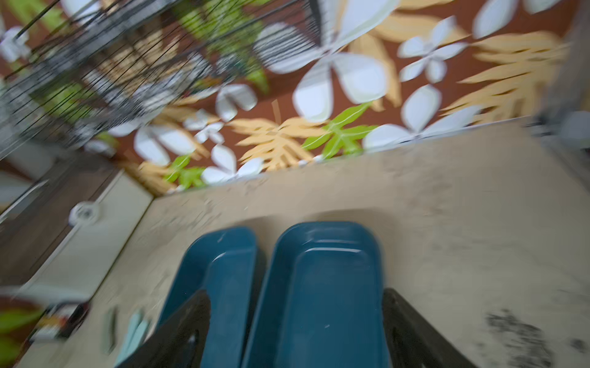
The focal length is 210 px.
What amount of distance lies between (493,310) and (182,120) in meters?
0.661

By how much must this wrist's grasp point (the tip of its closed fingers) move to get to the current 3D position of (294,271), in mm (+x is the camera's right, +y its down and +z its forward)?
(2, 92, 266)

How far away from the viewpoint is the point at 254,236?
1.209 ft

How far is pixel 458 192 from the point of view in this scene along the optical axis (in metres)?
0.354

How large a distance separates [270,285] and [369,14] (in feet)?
1.408

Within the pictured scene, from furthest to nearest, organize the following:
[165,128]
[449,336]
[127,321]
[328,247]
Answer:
[165,128]
[127,321]
[328,247]
[449,336]

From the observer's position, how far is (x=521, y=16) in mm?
315

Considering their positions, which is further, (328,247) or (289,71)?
(289,71)

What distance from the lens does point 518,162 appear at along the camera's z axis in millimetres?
350

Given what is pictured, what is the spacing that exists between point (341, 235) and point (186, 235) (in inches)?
16.33

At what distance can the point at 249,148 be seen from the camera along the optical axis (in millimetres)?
567

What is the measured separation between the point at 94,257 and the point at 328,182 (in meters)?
0.622

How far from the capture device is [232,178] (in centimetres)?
66.3

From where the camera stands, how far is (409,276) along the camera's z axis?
0.302 meters

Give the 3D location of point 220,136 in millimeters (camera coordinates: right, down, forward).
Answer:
(-193, -117, 552)

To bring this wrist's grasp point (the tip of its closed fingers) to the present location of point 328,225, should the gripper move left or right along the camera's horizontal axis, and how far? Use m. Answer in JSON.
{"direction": "right", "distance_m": 0.056}

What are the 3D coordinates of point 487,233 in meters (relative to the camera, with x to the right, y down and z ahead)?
(0.282, 0.068, 0.300)

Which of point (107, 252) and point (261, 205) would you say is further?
point (107, 252)

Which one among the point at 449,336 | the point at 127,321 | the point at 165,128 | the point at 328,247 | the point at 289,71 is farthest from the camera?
the point at 165,128

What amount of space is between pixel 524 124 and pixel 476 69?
14.1 centimetres

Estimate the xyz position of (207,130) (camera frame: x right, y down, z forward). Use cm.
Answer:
(-22.4, -12.9, 54.2)

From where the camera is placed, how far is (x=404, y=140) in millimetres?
488

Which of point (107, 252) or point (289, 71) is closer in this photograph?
point (289, 71)

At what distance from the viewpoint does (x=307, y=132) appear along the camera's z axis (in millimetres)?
510

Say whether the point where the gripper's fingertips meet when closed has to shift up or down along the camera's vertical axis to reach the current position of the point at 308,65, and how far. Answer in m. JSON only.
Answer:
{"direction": "up", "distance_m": 0.264}

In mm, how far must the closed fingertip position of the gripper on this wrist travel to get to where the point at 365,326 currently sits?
245

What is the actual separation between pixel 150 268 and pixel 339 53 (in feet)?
2.048
